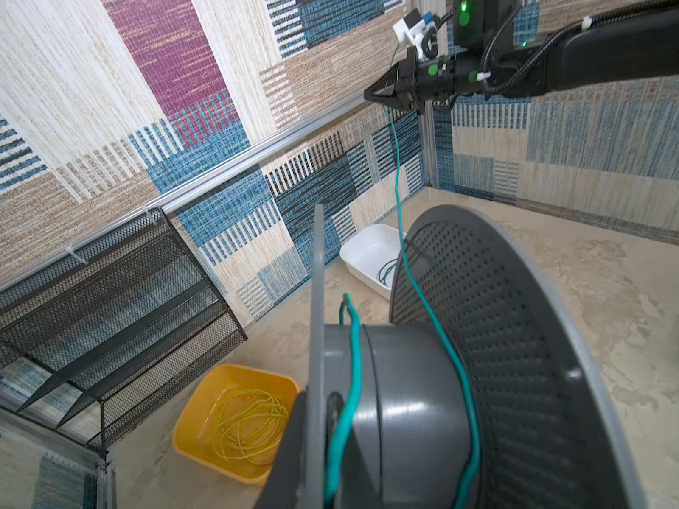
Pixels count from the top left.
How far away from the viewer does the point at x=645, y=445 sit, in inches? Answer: Approximately 16.4 in
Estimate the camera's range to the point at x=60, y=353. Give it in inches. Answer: Approximately 21.1 in
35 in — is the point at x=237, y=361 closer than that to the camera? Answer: Yes
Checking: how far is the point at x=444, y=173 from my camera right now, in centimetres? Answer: Approximately 102.3 cm
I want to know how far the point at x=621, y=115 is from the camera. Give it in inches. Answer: Approximately 23.9 in
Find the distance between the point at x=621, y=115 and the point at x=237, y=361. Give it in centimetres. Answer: Approximately 97.4 cm
